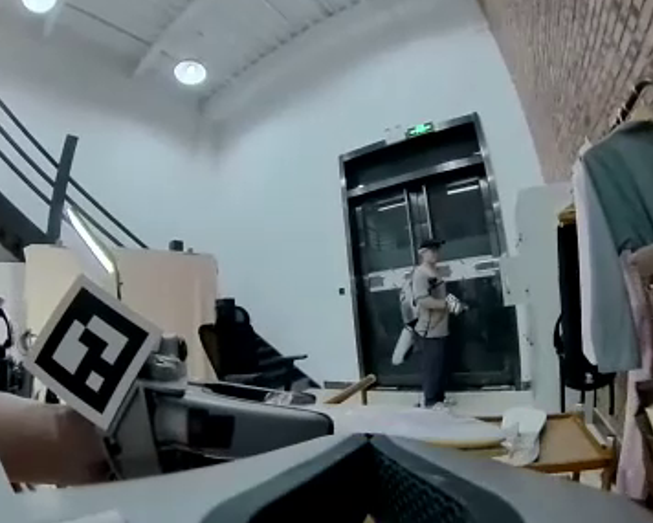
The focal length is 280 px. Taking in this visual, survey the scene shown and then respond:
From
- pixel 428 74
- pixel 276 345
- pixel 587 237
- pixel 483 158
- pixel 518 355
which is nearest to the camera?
pixel 587 237

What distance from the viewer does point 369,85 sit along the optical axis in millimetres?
3757

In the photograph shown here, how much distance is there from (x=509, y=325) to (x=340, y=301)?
2.128 m

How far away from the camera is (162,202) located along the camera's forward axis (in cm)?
462.6

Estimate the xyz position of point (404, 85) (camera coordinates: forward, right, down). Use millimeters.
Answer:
(3464, 987, -2471)

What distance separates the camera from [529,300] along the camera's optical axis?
1851 mm

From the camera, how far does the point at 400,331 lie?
3.320 meters

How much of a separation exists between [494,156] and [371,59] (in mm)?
2465

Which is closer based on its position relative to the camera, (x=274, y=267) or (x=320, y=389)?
(x=320, y=389)

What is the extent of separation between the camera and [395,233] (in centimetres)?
351.5

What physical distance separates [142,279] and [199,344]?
85.7 centimetres

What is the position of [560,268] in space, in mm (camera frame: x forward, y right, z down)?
(943, 1004, 5)

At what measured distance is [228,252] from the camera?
16.147 feet

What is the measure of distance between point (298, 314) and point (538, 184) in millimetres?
3529

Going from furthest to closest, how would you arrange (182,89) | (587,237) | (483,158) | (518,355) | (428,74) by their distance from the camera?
(182,89) > (428,74) > (483,158) > (518,355) > (587,237)

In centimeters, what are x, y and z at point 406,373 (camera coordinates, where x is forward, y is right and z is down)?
(320.9, 98.8, 141.7)

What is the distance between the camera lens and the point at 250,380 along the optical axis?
57.55 inches

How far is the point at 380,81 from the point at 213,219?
12.209ft

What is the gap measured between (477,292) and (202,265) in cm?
309.5

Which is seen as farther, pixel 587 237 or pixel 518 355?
pixel 518 355

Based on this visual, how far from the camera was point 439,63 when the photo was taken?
3222mm

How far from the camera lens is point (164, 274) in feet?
8.867

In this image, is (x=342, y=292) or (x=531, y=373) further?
(x=342, y=292)
